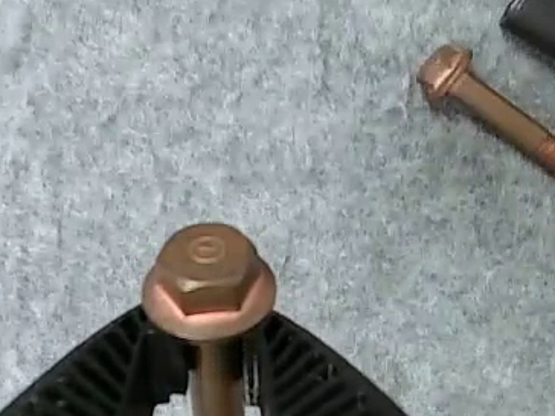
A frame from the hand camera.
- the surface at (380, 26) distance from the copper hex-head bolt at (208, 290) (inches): 6.0
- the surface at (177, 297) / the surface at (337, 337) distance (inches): 5.1
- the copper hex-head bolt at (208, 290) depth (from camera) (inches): 4.4
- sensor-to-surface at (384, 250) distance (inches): 9.3
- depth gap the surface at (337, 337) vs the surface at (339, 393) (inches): 5.2
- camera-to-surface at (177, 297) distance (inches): 4.5
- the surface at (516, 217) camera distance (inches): 9.3
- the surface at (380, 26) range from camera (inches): 9.3
